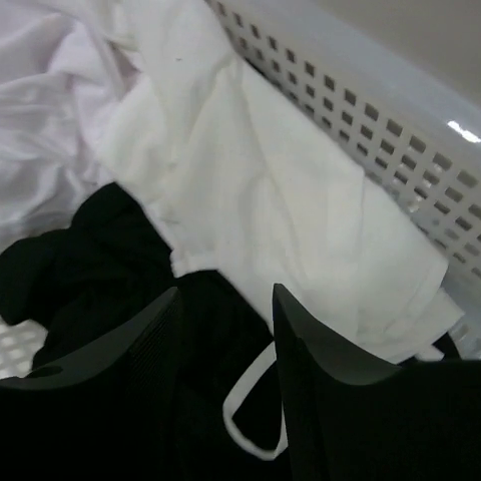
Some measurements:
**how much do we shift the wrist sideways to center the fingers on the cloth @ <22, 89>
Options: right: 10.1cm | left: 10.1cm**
left: 10.1cm

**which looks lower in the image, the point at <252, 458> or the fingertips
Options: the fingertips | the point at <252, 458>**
the point at <252, 458>

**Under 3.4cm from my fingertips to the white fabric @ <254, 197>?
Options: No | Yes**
No

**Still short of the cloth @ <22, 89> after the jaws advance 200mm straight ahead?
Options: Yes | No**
No

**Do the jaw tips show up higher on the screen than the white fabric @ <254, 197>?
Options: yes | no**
no

